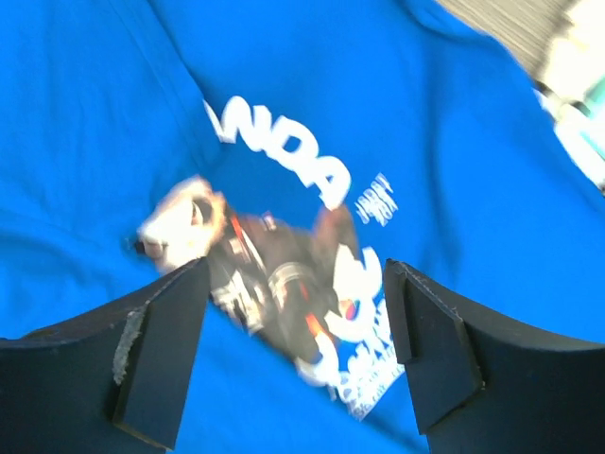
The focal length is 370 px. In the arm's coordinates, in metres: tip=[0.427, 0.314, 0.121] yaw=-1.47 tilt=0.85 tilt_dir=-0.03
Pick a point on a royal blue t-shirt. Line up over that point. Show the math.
Royal blue t-shirt: pixel (379, 111)
Where the gripper would land: (277, 249)
Offset right in the image ≈ 0.066 m
Offset up in the image ≈ 0.092 m
Image right, in the arm's axes = (cos(yaw), sin(yaw)) = (cos(-1.47), sin(-1.47)) = (0.101, -0.995)
Image up, in the arm's axes = (-sin(yaw), cos(yaw)) = (0.995, 0.101)
Move = offset right * image right + offset up * image up = 0.066 * (0.101, -0.995) + 0.092 * (0.995, 0.101) = (0.098, -0.056) m
New position = tip + move = (0.427, 0.314) + (0.098, -0.056) = (0.525, 0.258) m
Distance to move = sqrt(0.098^2 + (-0.056)^2) = 0.113 m
Lined up already (within 0.02 m)? 0.113 >= 0.02, so no
